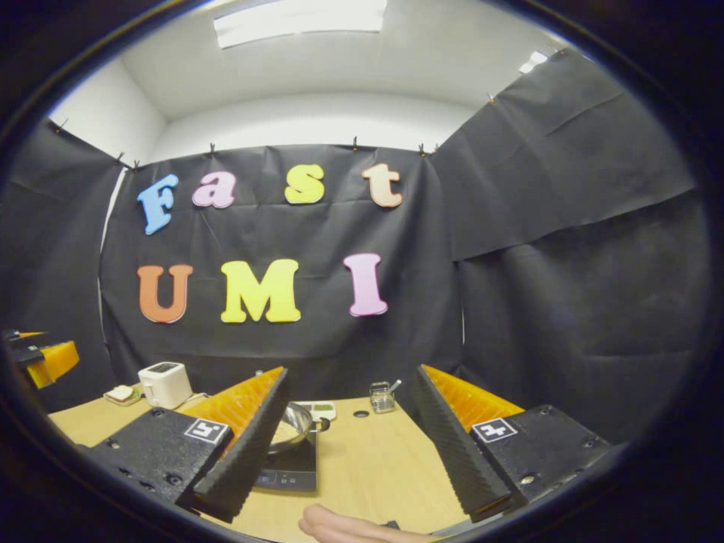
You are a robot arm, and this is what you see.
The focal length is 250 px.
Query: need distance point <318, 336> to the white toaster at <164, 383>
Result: 66.1 cm
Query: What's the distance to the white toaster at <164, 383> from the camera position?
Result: 52.2 cm
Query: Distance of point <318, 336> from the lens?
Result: 96.5 cm
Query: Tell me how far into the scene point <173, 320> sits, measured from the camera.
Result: 82.6 cm
